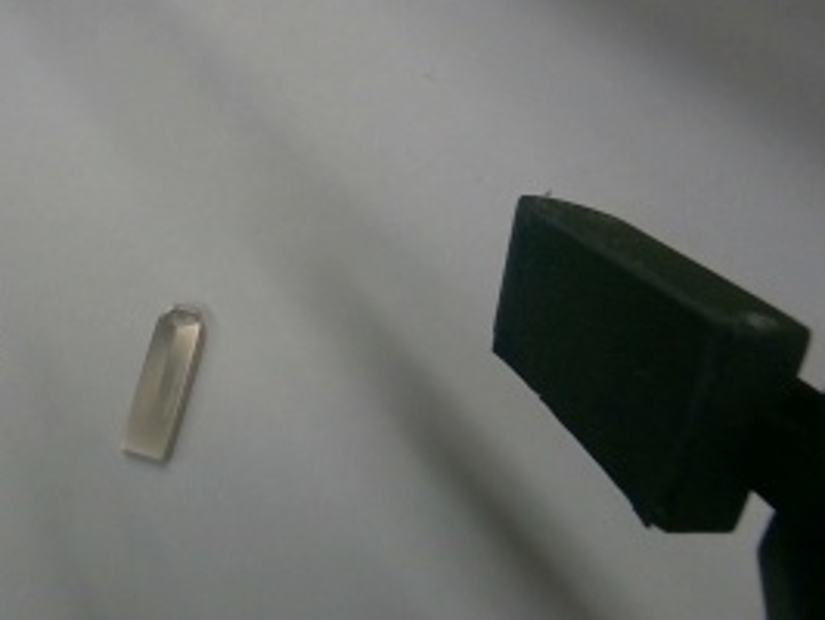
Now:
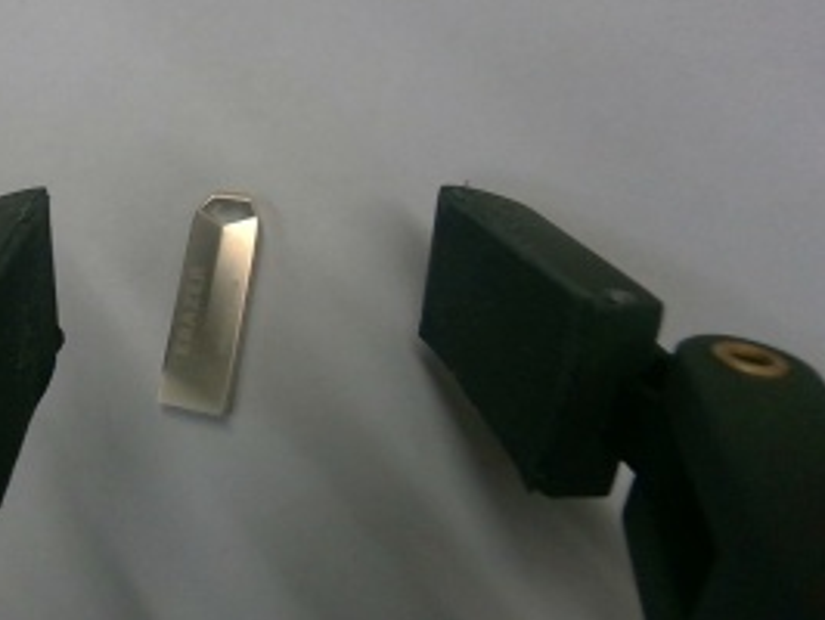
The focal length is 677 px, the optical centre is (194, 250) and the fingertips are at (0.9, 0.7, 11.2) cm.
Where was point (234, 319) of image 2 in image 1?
[177, 389]
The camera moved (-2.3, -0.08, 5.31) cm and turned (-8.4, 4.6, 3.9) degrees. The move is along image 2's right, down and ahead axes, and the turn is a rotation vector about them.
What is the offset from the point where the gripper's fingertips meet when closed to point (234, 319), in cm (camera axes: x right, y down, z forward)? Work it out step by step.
In image 1: (177, 389)
Lens distortion: small
With the camera's turn undone = (177, 389) rotated by (8.4, -4.6, -3.9) degrees = (129, 291)
Parallax in x = 129 - 234 = -105 px
Pixels from centre = 129 - 194 = -65 px
Depth = (focal length × move right - pixels from centre × move ahead) / parallax = (677 × (-2.3) - (-65) × 5.31) / (-105) = (-1557.1 - (-345.15)) / (-105) = -1211.95 / (-105) = 11.5 cm
Right of the camera = (x - centre x) × depth / focal length = (234 - 194) × 11.5 / 677 = 0.7 cm
Down from the camera = (y - centre y) × depth / focal length = (319 - 250) × 11.5 / 677 = 1.2 cm
From the fingertips = (right, down, depth) - fingertips = (0.7, 1.2, 11.5) - (0.9, 0.7, 11.2) = (-0.2, 0.5, 0.3) cm
Would the fingertips close on that exact spot? yes
